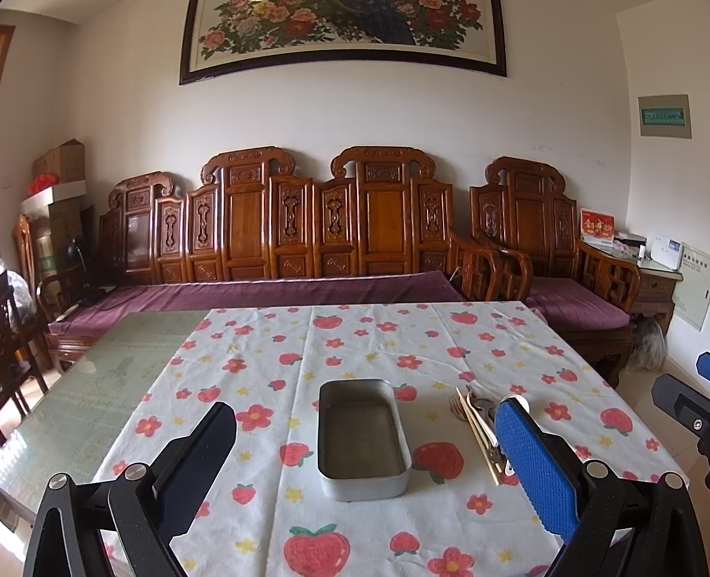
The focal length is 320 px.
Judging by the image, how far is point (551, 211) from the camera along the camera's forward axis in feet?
5.00

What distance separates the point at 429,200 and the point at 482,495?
1407 millimetres

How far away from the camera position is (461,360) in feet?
2.18

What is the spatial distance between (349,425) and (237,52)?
1.82 metres

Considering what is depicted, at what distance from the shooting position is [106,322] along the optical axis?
1.09m

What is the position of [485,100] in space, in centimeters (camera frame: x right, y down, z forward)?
(68.9, -103.4, 141.6)

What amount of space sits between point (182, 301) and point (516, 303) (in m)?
1.37

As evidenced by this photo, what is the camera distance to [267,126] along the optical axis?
147.3cm

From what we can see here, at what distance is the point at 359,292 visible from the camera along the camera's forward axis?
1343 mm

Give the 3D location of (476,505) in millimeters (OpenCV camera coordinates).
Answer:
(159, 283, 329)

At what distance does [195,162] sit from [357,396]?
159.0cm

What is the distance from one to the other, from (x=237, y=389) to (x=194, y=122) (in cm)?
155.8

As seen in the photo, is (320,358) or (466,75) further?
(466,75)

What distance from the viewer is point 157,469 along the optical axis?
6.5 centimetres

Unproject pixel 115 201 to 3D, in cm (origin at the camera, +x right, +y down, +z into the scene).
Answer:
(-146.2, -55.9, 150.8)

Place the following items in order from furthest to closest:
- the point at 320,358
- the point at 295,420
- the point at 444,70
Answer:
the point at 444,70
the point at 320,358
the point at 295,420

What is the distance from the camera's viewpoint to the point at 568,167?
1507mm

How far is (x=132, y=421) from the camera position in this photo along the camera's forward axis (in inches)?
18.31

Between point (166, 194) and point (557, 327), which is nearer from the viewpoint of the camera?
point (557, 327)

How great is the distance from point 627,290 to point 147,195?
8.512 ft

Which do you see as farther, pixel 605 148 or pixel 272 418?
pixel 605 148

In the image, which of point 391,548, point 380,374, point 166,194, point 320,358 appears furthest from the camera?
point 166,194

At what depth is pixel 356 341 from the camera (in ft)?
2.49
